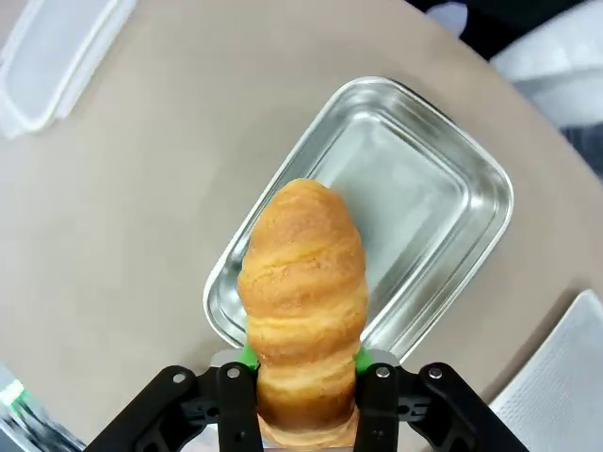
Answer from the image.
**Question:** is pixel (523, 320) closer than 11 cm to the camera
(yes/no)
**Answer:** No

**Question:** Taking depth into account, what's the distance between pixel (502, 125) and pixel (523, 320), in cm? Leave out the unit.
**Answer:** 16.2

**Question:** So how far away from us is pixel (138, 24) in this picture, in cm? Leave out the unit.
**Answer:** 22.8

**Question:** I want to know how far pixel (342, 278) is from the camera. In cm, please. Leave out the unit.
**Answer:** 10.2

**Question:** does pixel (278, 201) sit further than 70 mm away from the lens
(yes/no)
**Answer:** Yes

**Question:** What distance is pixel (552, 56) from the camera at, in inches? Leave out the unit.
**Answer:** 9.4

